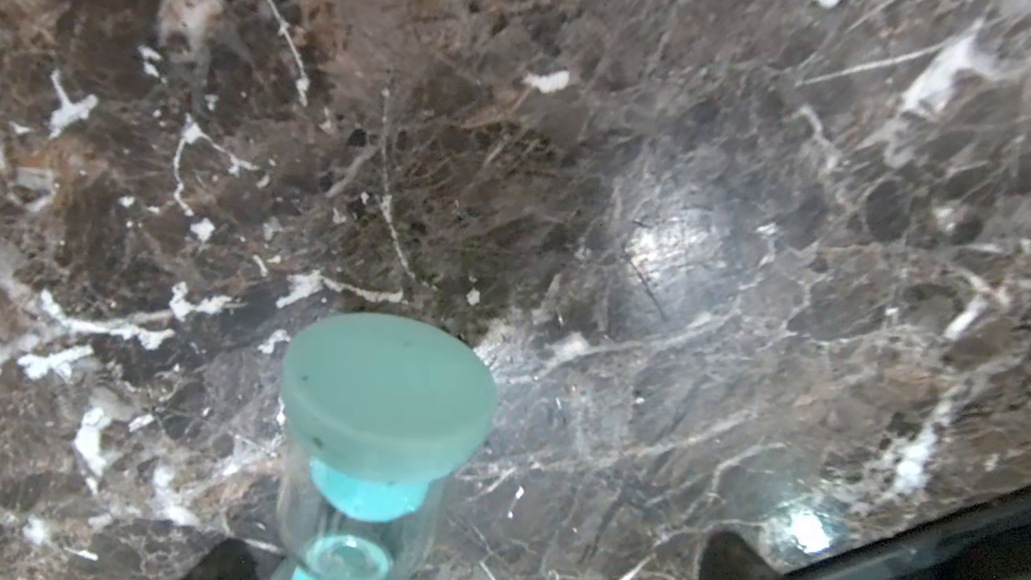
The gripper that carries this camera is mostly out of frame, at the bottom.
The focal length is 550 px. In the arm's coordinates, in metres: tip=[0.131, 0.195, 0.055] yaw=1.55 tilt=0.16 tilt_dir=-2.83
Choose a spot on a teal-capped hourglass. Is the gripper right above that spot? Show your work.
Teal-capped hourglass: pixel (386, 390)
Where the gripper would land: (492, 398)
Offset right in the picture ≈ -0.019 m
Offset up in the picture ≈ 0.022 m
Picture right, in the arm's axes = (cos(yaw), sin(yaw)) = (cos(1.55), sin(1.55)) = (0.021, 1.000)
Picture up, in the arm's axes = (-sin(yaw), cos(yaw)) = (-1.000, 0.021)
Move = offset right × picture right + offset up × picture up = -0.019 × (0.021, 1.000) + 0.022 × (-1.000, 0.021) = (-0.022, -0.019) m
Goal = tip + move = (0.131, 0.195) + (-0.022, -0.019) = (0.109, 0.176) m
Length of the move = √((-0.022)² + (-0.019)²) = 0.029 m
Lined up (within 0.02 m)? 0.029 ≥ 0.02, so no
